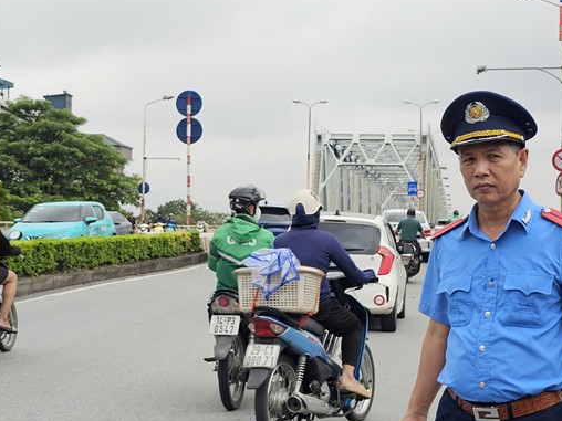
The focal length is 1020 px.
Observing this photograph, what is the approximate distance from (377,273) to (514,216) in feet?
32.7

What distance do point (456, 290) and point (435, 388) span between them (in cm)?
38

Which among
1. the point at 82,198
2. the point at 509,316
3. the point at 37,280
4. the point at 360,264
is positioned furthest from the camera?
the point at 82,198

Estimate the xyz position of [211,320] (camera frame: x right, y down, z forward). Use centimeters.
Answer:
(-49, 78, 718)

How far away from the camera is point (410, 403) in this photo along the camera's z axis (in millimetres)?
3255

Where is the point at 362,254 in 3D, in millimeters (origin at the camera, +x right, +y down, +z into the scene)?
(1050, 572, 13120)

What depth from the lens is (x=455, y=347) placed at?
2.99 meters

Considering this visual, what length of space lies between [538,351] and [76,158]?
53.1 meters

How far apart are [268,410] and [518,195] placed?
132 inches

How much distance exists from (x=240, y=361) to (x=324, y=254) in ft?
4.09

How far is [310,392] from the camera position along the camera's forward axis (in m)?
6.63

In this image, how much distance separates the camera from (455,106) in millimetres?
3133

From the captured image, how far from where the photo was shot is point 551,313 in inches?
114

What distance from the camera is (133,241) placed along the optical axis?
24581 millimetres

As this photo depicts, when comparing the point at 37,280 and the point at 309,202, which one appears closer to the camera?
the point at 309,202

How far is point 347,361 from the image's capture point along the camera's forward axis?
684cm

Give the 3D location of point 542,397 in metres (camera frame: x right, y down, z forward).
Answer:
(0.73, 0.52, 2.85)

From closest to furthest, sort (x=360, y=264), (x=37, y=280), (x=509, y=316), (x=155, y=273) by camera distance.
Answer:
(x=509, y=316) < (x=360, y=264) < (x=37, y=280) < (x=155, y=273)

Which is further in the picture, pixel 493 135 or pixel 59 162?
pixel 59 162

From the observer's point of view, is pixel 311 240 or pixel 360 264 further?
pixel 360 264

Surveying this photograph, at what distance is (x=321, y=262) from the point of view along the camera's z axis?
6.68 meters

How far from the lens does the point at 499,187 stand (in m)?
3.01

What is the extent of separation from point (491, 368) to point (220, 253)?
4.75 m
